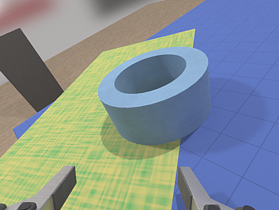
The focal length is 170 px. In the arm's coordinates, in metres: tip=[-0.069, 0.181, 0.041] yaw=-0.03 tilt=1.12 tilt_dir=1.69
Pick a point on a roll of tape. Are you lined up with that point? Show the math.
Roll of tape: at (163, 104)
Going straight down, the gripper lands at: (138, 193)
Error right in the image ≈ 0.034 m
Error up in the image ≈ 0.046 m
Image right, in the arm's axes = (cos(yaw), sin(yaw)) = (cos(-0.03), sin(-0.03)) = (1.000, -0.030)
Image up, in the arm's axes = (-sin(yaw), cos(yaw)) = (0.030, 1.000)
Move = error right · image right + error up · image up = 0.034 · (1.000, -0.030) + 0.046 · (0.030, 1.000) = (0.035, 0.045) m
Goal = tip + move = (-0.069, 0.181) + (0.035, 0.045) = (-0.034, 0.226) m
Length of the move = √(0.035² + 0.045²) = 0.057 m
Lined up (within 0.02 m)? 0.057 ≥ 0.02, so no
